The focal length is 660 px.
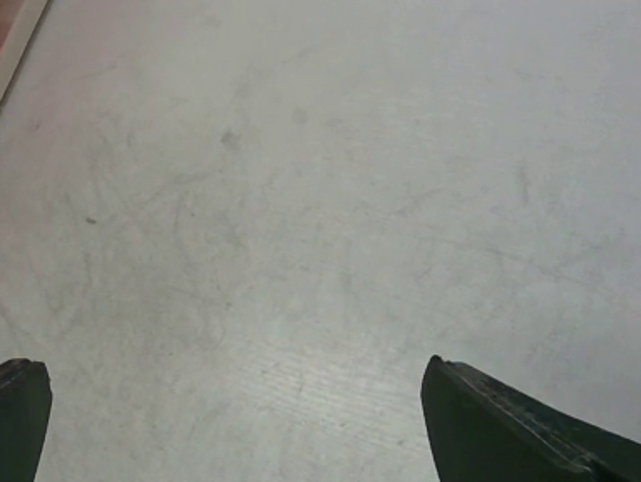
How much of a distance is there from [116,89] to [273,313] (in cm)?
26.0

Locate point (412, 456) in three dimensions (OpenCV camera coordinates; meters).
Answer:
(0.054, 0.128, 0.393)

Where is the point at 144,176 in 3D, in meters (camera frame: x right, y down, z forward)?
(-0.141, -0.052, 0.521)

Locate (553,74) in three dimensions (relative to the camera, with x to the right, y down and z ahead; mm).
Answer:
(154, -110, 469)

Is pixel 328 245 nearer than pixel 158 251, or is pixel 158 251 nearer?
pixel 328 245

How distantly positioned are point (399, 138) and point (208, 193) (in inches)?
5.74

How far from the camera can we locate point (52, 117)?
0.57 m

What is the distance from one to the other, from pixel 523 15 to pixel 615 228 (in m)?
0.17

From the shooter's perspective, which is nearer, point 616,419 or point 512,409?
point 512,409

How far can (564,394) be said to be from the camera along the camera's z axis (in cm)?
38.9

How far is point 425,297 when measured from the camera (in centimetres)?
43.0

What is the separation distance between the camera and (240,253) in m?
0.47

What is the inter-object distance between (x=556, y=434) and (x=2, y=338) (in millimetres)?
492

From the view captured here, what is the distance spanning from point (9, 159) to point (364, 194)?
326mm

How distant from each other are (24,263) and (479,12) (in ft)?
1.31

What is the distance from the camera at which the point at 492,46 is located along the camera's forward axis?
0.49 m

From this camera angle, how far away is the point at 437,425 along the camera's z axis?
145 mm

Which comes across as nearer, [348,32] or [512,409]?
[512,409]

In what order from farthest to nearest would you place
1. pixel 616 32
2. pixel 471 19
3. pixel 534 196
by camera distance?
pixel 471 19
pixel 616 32
pixel 534 196

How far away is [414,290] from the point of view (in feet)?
1.42

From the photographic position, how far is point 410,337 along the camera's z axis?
0.42m

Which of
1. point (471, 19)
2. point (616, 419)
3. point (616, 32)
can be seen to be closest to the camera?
point (616, 419)

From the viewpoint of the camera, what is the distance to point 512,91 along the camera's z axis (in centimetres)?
47.1
